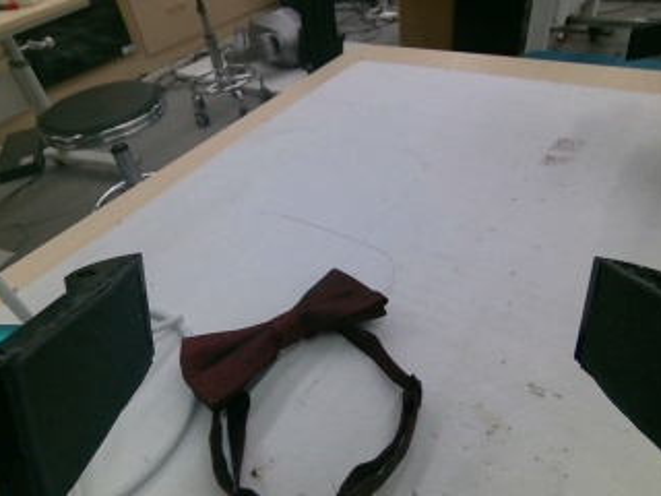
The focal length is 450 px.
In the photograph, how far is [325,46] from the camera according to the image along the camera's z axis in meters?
1.445

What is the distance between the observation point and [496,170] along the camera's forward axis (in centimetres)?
38.0

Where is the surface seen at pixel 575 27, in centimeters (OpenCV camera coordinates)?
(116.7, -105.1, 215.6)

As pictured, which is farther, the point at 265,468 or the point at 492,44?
the point at 492,44

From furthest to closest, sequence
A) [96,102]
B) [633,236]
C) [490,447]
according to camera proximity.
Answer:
[96,102] > [633,236] > [490,447]

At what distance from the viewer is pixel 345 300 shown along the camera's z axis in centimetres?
26.7

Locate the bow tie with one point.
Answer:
[279, 335]

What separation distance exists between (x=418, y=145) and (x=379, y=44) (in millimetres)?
2417

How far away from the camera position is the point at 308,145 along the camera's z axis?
450mm

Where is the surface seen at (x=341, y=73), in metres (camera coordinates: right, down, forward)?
(0.014, -0.228, 0.584)

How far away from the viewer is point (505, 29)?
6.250 feet

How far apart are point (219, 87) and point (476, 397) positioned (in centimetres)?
222.9

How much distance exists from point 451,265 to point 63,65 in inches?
104.11

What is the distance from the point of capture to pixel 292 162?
0.428m

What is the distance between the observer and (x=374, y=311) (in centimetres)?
25.8

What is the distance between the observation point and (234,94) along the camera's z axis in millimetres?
2169

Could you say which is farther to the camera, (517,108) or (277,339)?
(517,108)

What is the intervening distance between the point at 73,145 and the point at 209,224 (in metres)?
0.873
